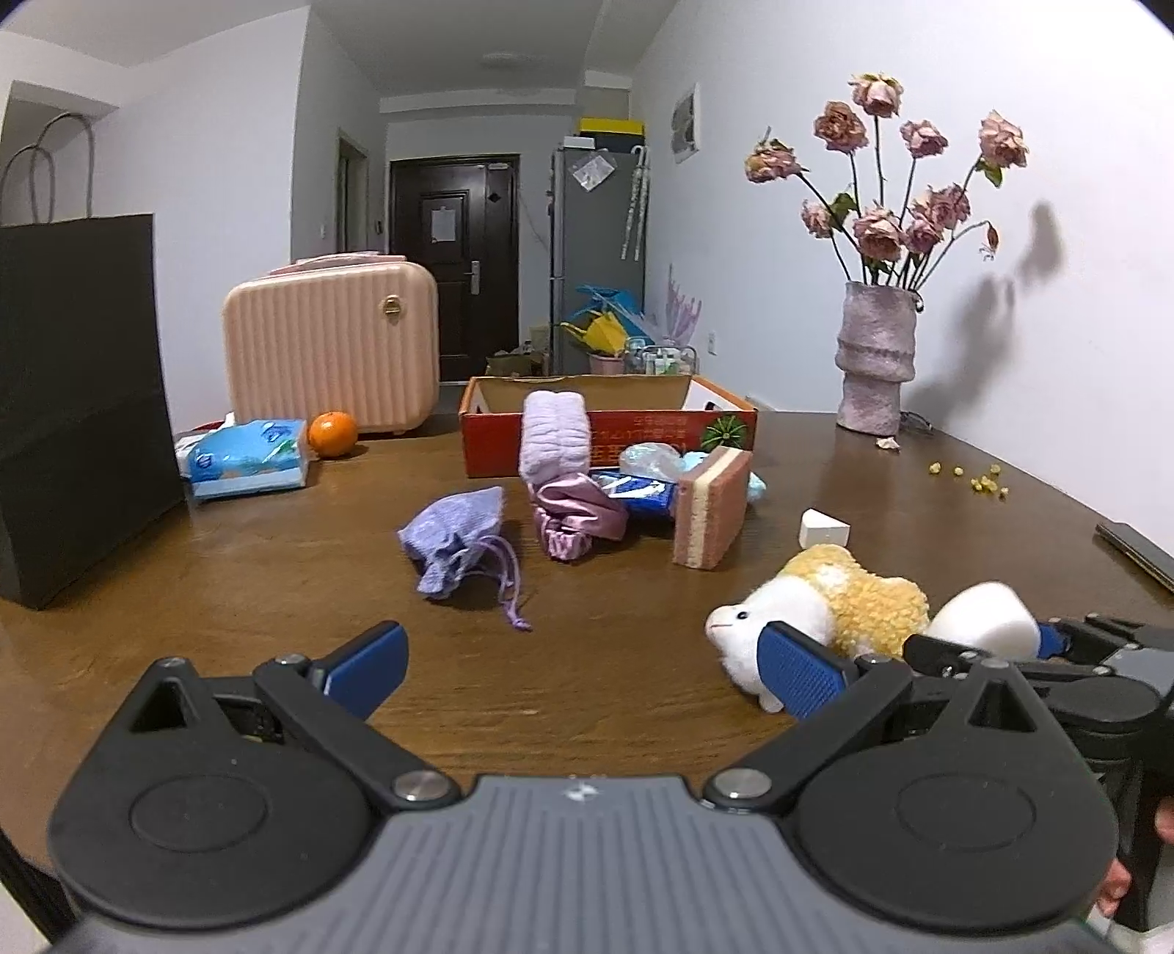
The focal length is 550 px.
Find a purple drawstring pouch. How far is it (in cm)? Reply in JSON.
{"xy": [456, 539], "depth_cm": 33.8}
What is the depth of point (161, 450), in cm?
46.1
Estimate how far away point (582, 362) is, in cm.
322.4
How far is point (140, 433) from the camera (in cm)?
42.5
